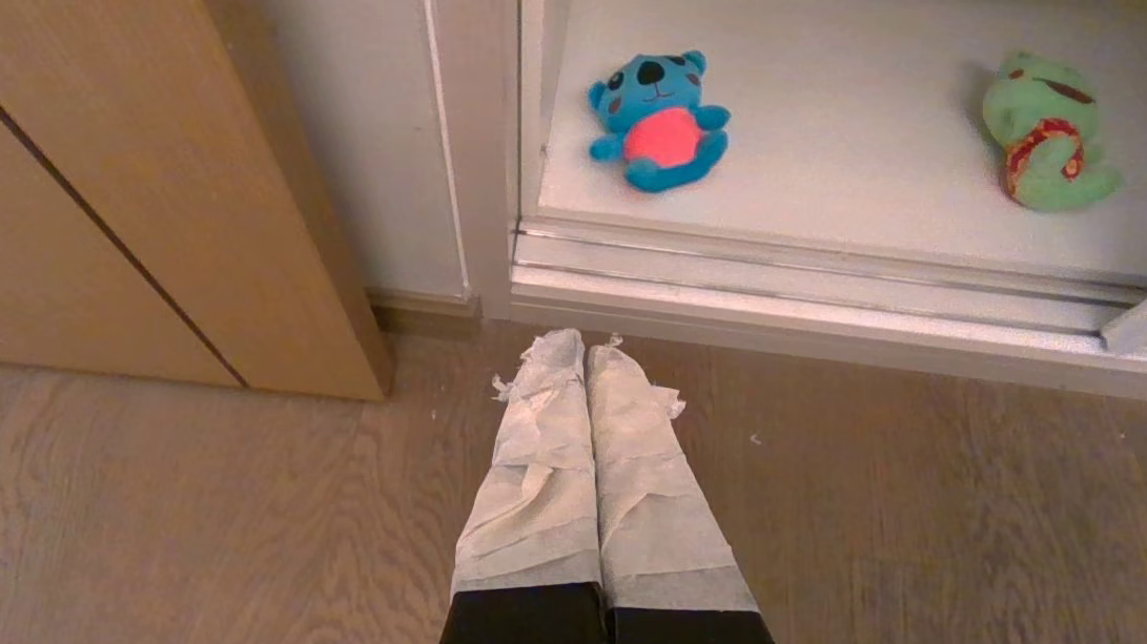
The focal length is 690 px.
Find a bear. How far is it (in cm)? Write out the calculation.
Location: (659, 121)
Edges: (653, 56), (664, 189)
Size in the image = √((664 − 653)² + (189 − 56)²) = 133 px
Physical size ≈ 15.4 cm
Distance = focal length × physical size / size in the image = 690 × 15.4 / 133 = 79.9 cm
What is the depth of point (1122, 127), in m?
0.827
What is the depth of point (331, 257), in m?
0.530
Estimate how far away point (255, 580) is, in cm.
69.6
